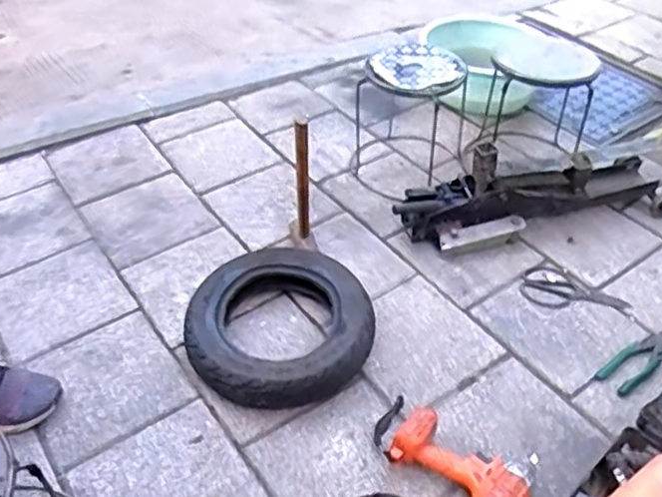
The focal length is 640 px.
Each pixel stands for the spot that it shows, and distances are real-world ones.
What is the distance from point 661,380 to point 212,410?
77.0 centimetres

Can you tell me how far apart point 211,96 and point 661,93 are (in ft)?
4.19

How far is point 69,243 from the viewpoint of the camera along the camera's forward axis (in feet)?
4.56

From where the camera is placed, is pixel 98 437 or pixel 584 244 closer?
pixel 98 437

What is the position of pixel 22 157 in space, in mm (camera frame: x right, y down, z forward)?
(-756, -224, 1573)

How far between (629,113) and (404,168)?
0.68 meters

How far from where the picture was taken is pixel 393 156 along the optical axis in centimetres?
160.7

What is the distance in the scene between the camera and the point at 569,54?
4.503 feet

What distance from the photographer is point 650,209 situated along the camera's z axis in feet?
4.60

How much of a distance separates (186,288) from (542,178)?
2.481ft

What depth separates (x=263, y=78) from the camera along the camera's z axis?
1.84 m

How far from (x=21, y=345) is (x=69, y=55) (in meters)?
1.20

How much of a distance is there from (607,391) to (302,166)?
670 millimetres

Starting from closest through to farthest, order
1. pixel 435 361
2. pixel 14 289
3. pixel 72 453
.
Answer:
pixel 72 453, pixel 435 361, pixel 14 289

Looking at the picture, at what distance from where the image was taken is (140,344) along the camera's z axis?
116.5cm

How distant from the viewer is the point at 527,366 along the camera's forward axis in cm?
113.9

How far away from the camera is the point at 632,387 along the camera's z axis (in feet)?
3.60

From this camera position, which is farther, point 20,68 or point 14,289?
point 20,68

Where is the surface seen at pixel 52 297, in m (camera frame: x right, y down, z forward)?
(-0.558, 0.099, 1.284)

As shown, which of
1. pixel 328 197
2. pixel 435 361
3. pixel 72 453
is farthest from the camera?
pixel 328 197

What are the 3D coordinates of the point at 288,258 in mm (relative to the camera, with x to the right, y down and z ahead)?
(-80, 20, 1216)

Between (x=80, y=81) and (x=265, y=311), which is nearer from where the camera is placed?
(x=265, y=311)

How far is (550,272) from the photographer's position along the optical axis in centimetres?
130.0
